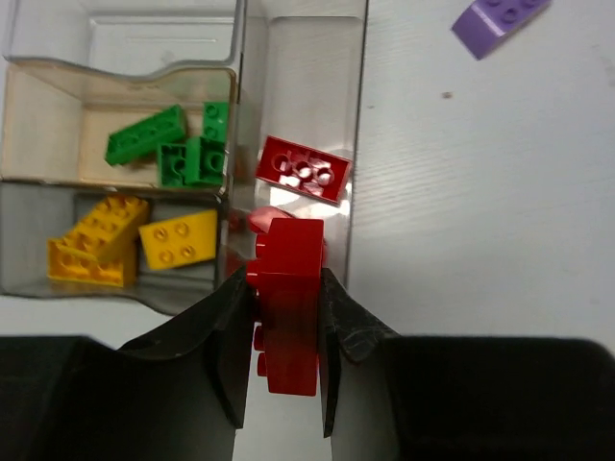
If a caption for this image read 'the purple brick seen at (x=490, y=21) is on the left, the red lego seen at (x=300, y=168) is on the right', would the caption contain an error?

yes

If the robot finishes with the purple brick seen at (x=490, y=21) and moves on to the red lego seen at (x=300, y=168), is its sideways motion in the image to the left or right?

left

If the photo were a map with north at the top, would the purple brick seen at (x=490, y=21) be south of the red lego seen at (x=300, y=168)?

no

